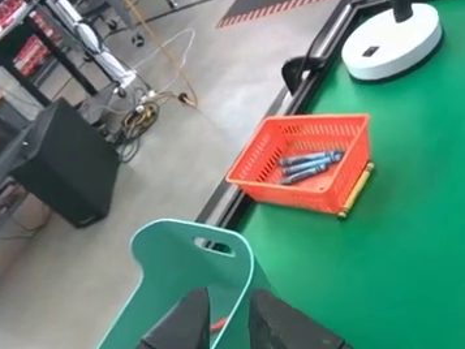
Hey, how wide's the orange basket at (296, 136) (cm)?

about 16.6 cm

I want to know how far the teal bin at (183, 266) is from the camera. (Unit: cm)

about 49.3 cm

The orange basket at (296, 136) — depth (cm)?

about 55.4 cm

